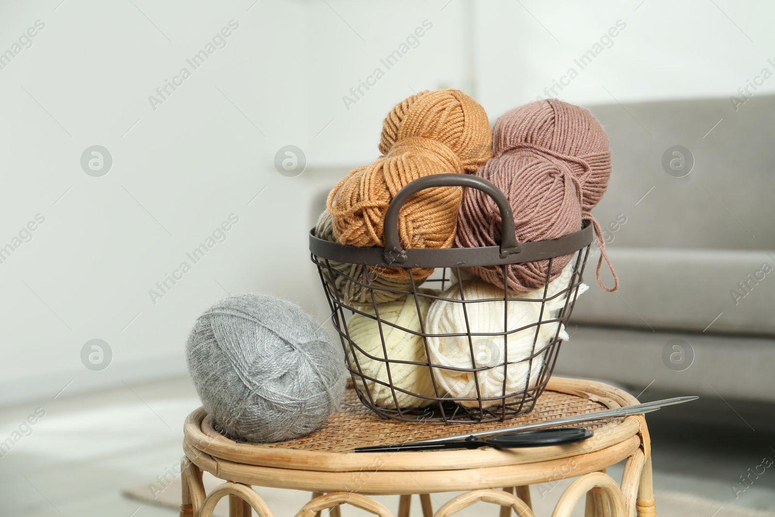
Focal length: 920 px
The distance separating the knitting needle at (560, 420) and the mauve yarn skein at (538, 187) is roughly 19.4cm.
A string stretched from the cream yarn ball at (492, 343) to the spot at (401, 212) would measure 13.9cm.
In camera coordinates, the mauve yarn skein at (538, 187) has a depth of 76.8cm.
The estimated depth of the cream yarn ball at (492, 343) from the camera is 77.7cm.
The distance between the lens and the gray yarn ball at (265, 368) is 76.1cm.
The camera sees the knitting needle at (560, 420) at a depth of 75.8cm.
